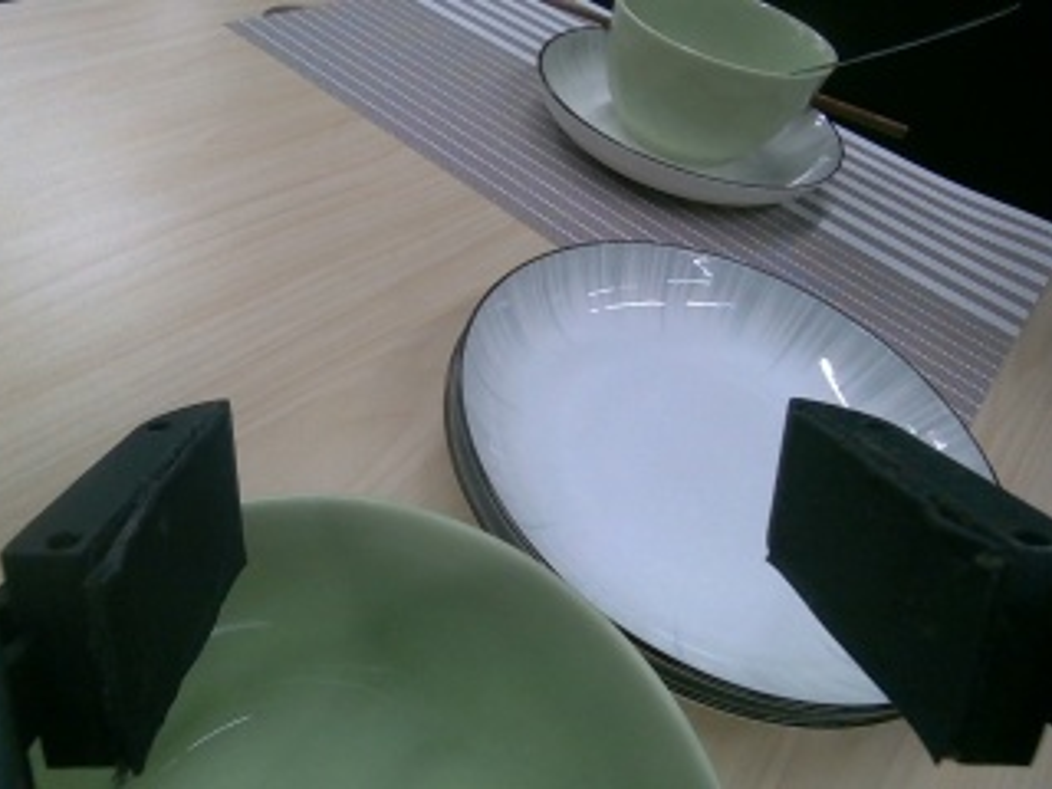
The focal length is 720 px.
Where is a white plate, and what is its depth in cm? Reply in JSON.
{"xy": [793, 166], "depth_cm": 40.3}
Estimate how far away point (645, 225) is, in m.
0.37
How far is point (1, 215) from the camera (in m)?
0.28
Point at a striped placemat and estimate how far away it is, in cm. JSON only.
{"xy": [928, 258], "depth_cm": 39.7}
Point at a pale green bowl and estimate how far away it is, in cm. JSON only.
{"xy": [721, 64], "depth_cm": 33.5}
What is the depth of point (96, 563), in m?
0.06
